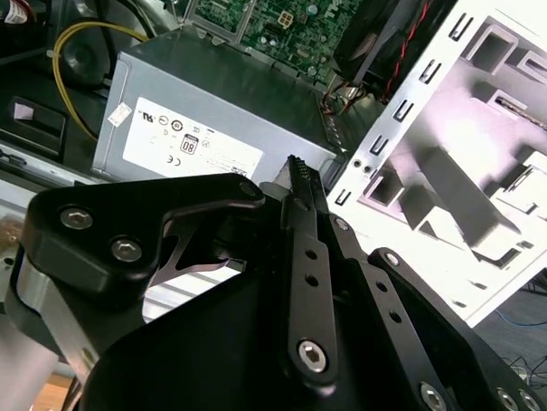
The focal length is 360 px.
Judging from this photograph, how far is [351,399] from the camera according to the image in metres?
0.069

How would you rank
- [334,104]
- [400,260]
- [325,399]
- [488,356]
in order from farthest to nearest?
1. [334,104]
2. [400,260]
3. [488,356]
4. [325,399]

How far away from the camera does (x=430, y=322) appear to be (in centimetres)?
9.9

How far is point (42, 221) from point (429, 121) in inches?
14.27

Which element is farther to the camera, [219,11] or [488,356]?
[219,11]

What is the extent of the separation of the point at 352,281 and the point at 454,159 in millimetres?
306

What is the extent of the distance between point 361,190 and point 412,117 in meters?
0.050

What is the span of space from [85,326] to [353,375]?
5.4 cm

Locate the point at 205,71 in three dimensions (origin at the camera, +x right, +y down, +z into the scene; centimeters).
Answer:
(-4.3, -8.4, 22.5)

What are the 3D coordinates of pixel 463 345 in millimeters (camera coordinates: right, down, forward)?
(48, 35, 90)

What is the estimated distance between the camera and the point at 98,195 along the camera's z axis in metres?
0.085

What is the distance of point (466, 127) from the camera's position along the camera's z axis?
36.0 centimetres

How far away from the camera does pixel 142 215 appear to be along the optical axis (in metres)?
0.085

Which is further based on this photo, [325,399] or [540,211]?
[540,211]

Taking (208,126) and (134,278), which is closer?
(134,278)

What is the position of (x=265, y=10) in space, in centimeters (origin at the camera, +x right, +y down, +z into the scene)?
(-0.7, -16.4, 29.8)

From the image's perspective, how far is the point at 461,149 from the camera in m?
0.373

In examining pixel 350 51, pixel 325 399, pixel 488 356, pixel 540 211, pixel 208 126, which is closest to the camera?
pixel 325 399

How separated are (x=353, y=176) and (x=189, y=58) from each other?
13.1cm

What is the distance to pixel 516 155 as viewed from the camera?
37.4 cm

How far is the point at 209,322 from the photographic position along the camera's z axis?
0.072 m

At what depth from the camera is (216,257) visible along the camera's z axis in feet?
0.378

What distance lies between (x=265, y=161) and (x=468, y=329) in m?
0.148
